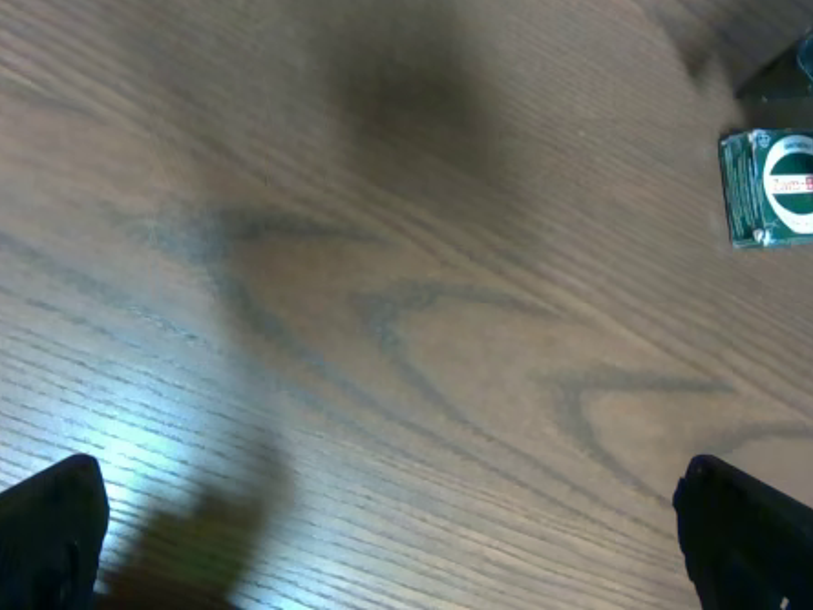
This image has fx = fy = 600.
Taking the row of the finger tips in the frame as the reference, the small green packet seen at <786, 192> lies above it.
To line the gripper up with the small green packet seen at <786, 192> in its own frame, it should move 224 millimetres to the right and 27 millimetres down.
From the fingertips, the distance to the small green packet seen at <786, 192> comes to 333 millimetres.
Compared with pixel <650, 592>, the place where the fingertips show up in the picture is higher.
